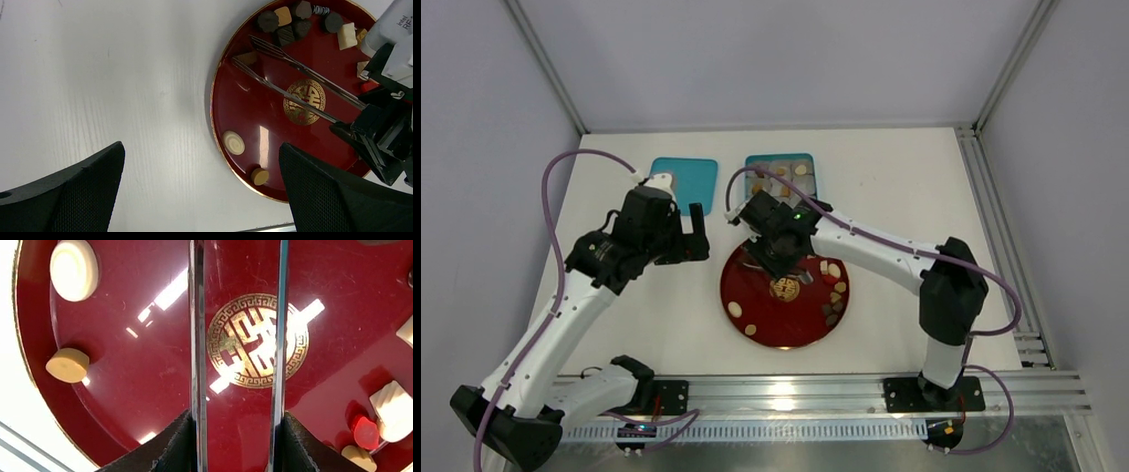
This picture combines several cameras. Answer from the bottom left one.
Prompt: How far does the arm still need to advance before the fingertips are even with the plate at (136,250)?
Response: Approx. 0.111m

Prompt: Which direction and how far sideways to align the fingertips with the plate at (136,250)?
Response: Left: 0.063m

